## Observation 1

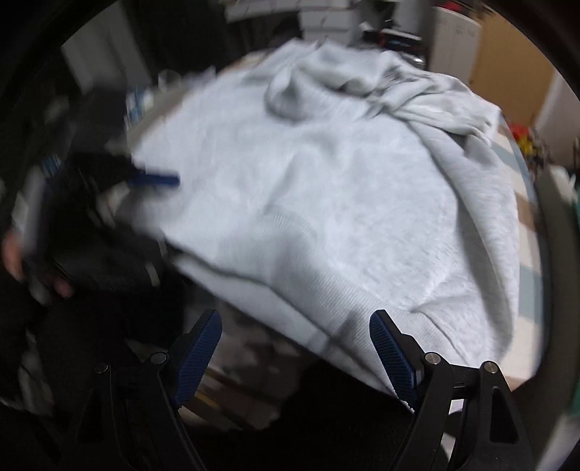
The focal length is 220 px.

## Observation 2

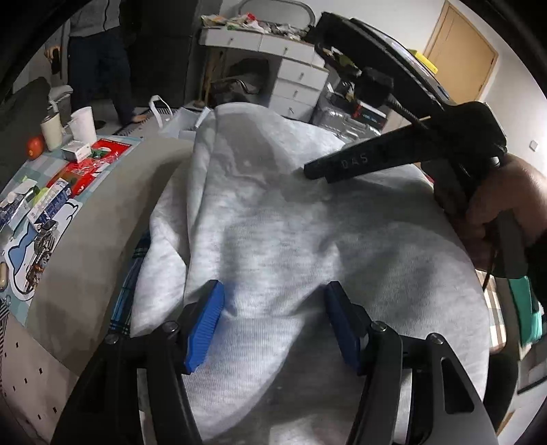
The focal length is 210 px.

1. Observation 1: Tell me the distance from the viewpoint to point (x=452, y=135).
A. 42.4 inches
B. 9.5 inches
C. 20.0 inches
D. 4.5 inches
B.
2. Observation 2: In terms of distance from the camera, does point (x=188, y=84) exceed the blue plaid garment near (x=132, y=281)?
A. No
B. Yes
B.
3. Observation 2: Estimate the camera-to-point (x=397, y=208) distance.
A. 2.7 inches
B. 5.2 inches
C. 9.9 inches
B.
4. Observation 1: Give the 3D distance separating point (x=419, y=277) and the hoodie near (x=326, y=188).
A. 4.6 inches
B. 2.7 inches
A.
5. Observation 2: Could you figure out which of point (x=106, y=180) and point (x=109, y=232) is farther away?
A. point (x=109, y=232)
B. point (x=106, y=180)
B.
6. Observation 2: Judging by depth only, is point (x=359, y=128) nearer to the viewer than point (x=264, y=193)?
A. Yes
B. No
B.
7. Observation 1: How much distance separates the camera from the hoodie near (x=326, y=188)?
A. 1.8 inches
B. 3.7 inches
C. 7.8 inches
C.
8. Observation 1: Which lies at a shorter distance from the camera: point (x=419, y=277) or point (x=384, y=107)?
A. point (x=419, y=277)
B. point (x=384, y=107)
A.
